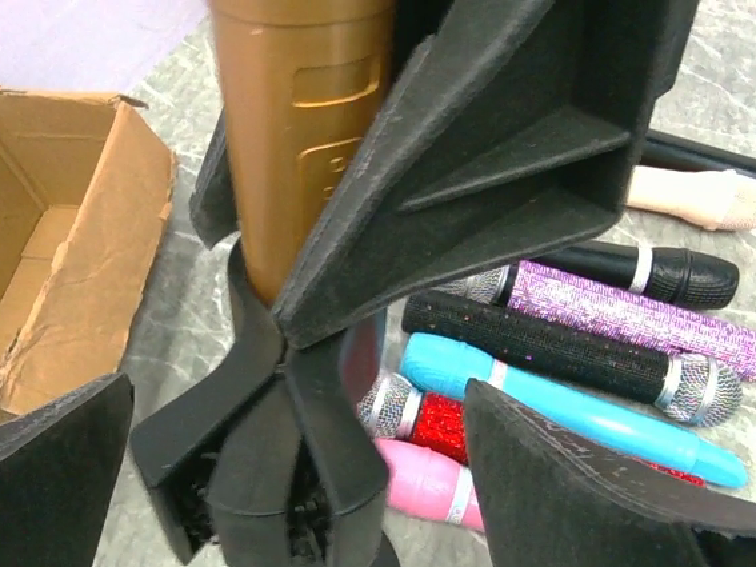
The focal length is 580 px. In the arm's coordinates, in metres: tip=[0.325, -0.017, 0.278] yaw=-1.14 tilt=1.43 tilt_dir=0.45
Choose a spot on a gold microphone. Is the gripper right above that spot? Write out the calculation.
Gold microphone: pixel (303, 50)
Where the gripper would land: (296, 391)
Gap right in the image ~ 0.009 m
Gap up in the image ~ 0.034 m
Image right, in the arm's axes = (cos(yaw), sin(yaw)) = (cos(-1.14), sin(-1.14)) = (0.418, -0.909)
Image up, in the arm's axes = (-sin(yaw), cos(yaw)) = (0.909, 0.418)
Move = gap right * image right + gap up * image up = 0.009 * (0.418, -0.909) + 0.034 * (0.909, 0.418) = (0.035, 0.006) m
New position = tip + move = (0.325, -0.017) + (0.035, 0.006) = (0.360, -0.011) m
Distance to move = sqrt(0.035**2 + 0.006**2) = 0.036 m
Lined up (within 0.02 m)? 0.036 >= 0.02, so no
